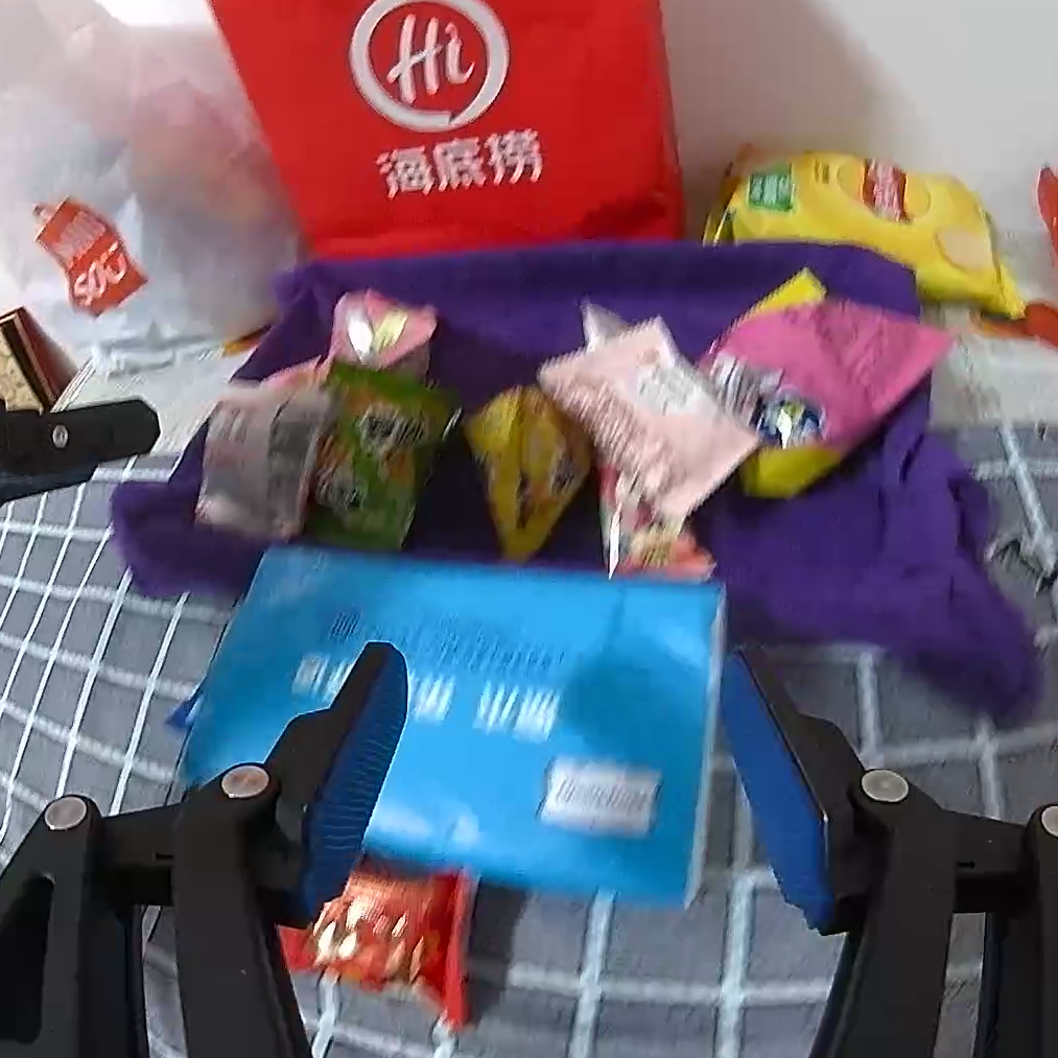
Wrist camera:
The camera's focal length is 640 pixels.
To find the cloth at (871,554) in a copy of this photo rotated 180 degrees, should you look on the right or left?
left
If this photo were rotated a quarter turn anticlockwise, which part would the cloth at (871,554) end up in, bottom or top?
top
